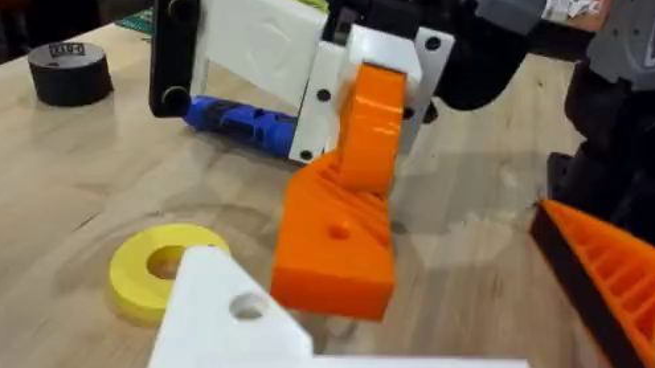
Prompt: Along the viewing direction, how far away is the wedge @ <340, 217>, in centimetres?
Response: 17.0 cm

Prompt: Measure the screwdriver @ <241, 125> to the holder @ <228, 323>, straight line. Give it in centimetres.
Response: 40.2 cm

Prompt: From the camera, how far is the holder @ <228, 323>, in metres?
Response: 0.123 m

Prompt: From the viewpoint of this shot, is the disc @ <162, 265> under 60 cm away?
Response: yes

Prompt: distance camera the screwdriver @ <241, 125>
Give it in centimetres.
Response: 50.8 cm

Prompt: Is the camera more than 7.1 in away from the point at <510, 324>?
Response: yes

